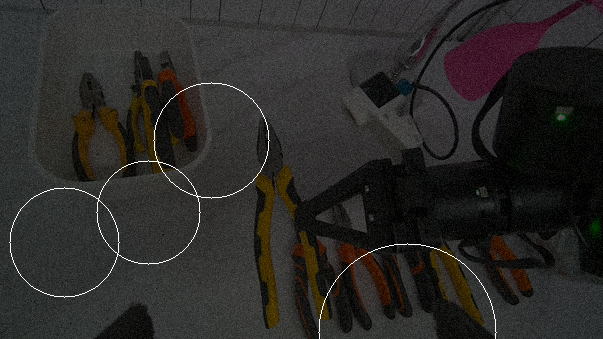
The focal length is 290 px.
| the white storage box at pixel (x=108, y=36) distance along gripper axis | 0.369 m |
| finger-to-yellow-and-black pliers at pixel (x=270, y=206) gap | 0.143 m |
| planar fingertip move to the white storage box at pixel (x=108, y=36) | Left 0.248 m; up 0.040 m |
